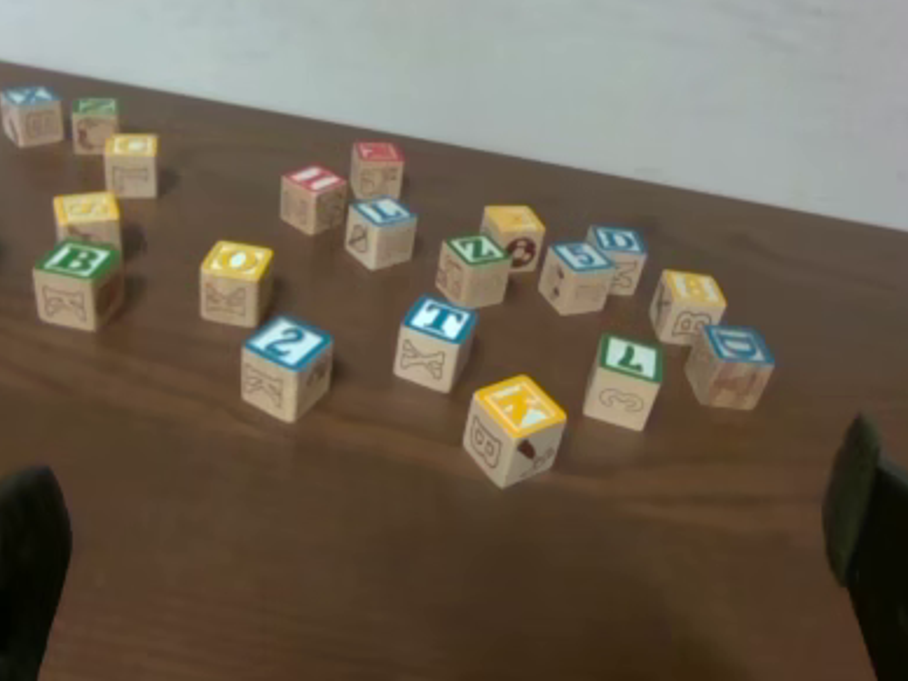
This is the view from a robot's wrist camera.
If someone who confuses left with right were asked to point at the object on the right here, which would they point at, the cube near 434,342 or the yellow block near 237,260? the yellow block
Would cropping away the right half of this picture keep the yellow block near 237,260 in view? yes
